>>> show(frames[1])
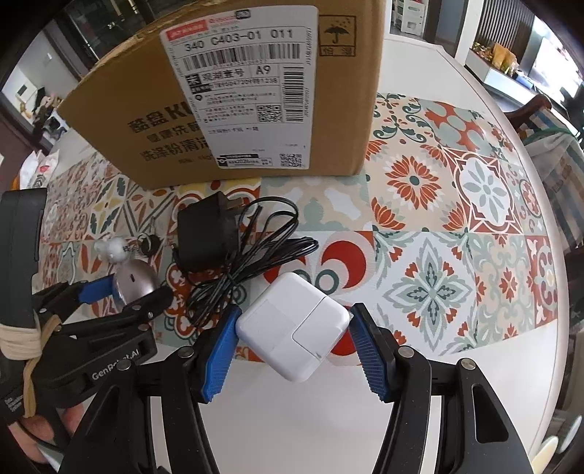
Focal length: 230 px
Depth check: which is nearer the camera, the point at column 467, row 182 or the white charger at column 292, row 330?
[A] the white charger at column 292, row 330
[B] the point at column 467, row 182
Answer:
[A]
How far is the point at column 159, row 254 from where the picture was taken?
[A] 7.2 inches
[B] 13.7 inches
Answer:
[A]
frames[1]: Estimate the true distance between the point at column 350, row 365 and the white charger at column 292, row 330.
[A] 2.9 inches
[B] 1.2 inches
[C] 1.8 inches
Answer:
[A]
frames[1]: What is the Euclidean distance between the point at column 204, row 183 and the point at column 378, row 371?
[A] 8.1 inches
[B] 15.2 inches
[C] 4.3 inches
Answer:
[A]
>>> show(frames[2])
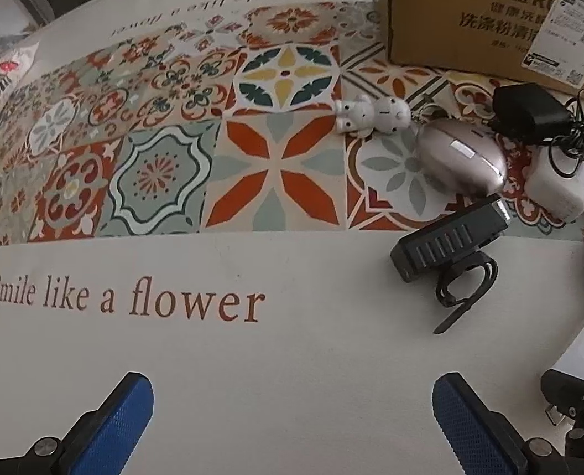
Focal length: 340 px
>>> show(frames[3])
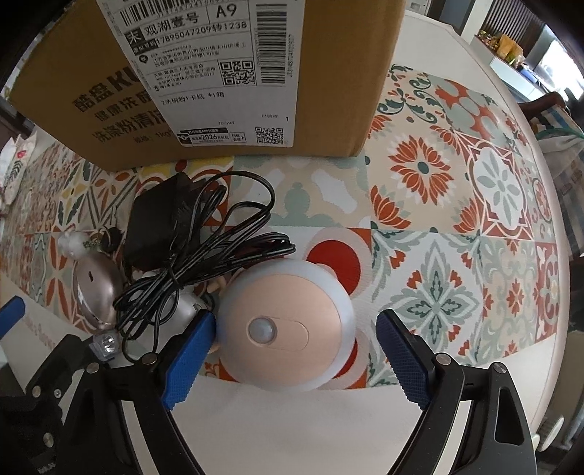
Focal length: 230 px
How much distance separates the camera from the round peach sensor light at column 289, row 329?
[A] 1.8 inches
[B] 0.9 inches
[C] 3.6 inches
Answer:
[C]
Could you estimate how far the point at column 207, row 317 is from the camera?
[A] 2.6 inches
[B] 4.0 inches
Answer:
[B]
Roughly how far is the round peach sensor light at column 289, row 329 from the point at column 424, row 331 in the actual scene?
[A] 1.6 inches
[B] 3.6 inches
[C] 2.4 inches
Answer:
[B]
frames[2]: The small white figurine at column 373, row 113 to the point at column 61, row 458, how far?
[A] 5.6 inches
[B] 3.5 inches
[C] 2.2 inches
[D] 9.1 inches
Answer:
[D]
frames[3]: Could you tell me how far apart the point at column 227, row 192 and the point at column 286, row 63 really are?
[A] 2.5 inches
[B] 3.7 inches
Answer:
[B]
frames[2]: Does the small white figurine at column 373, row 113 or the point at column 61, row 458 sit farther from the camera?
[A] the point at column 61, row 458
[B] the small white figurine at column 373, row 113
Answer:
[B]
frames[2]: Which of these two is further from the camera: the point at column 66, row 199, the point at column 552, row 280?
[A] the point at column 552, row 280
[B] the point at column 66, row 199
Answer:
[B]
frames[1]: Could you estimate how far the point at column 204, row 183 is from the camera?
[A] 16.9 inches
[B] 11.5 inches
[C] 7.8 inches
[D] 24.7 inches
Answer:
[C]
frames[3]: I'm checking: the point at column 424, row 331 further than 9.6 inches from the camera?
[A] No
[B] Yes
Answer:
[A]
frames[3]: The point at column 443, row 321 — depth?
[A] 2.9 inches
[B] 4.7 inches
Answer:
[B]
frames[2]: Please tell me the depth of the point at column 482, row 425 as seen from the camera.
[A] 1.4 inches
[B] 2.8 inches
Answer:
[B]
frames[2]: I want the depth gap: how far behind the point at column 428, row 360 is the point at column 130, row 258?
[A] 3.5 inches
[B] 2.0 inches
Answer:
[B]
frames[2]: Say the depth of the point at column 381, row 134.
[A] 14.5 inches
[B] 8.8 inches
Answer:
[B]
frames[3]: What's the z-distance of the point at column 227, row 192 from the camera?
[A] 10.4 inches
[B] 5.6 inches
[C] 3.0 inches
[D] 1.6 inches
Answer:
[B]
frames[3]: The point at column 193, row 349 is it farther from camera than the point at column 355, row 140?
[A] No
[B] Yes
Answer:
[A]
